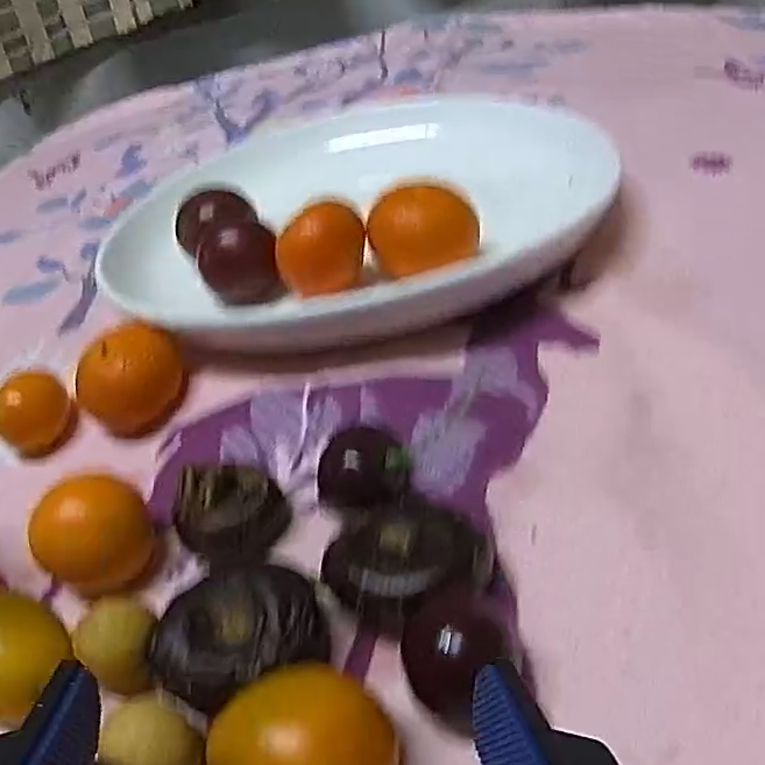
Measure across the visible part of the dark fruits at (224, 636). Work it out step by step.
True size ~ 4.5 cm
Edge pixels: (149, 671), (315, 595)
Size in the image = sqrt((315 - 149)**2 + (671 - 595)**2) = 183 px
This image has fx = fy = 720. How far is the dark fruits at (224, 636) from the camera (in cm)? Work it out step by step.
Depth = focal length * true size / size in the image = 720 * 4.5 / 183 = 17.7 cm
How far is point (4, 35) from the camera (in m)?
1.040
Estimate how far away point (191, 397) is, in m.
0.280
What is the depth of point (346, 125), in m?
0.405
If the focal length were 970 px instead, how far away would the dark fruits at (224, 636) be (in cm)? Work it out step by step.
Depth = focal length * true size / size in the image = 970 * 4.5 / 183 = 23.9 cm
